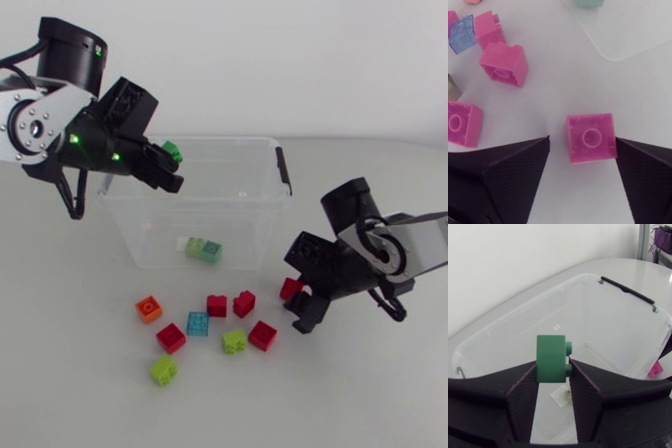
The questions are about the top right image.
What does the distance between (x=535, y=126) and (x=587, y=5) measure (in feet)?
0.450

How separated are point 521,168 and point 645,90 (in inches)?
5.00

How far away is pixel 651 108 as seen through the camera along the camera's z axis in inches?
5.09

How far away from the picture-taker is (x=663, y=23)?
159 mm

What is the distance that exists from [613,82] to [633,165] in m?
0.082

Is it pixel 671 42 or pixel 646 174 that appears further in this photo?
pixel 671 42

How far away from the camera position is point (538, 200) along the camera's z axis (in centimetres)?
10.9

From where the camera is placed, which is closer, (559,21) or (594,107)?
(594,107)

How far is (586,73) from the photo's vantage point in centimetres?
13.5

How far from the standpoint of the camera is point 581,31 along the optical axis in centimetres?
14.6

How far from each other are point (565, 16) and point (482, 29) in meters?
0.093

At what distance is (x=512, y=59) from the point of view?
0.102 meters

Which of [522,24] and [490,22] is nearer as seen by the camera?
[490,22]

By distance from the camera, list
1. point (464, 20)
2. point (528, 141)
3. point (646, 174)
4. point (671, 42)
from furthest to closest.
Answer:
point (671, 42) > point (464, 20) > point (528, 141) > point (646, 174)

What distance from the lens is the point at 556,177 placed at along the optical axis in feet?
0.375

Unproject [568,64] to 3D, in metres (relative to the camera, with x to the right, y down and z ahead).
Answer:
(0.007, -0.042, 0.136)

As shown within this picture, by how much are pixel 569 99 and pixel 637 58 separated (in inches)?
3.40

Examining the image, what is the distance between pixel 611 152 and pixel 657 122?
63 mm

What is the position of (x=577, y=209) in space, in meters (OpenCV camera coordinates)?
(0.011, 0.079, 0.108)

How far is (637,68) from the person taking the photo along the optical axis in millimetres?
138

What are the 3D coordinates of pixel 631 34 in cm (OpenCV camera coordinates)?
(7.9, -8.9, 14.9)

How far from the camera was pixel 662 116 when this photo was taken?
5.02 inches

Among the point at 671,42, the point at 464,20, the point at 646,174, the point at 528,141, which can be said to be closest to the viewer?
the point at 646,174
